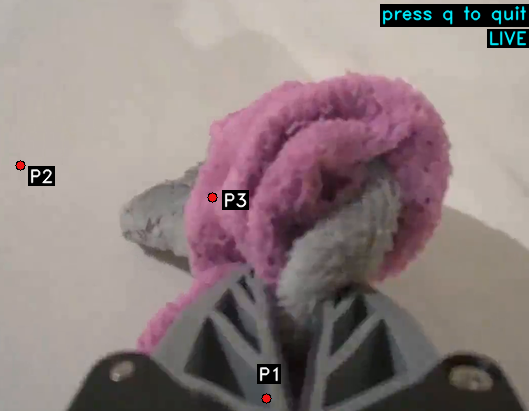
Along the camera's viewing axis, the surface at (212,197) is 11.3 centimeters out.
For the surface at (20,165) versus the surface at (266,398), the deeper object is the surface at (20,165).
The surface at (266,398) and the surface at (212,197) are 4.8 centimeters apart.
